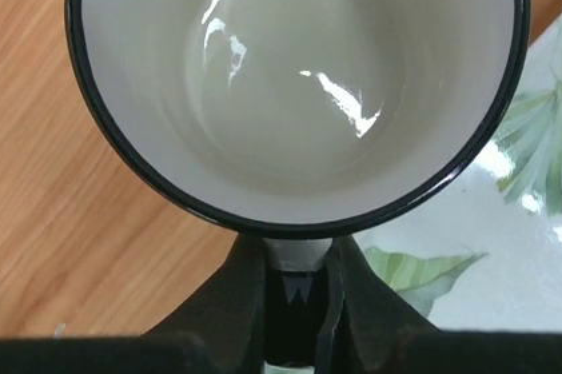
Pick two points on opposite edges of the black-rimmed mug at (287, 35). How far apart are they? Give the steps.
Real span ≈ 8.7 cm
Opposite edges: (68, 35), (527, 35)
Span in the image = 527 - 68 = 459 px
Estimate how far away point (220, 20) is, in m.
0.137
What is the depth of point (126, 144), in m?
0.109
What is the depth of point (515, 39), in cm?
11.1
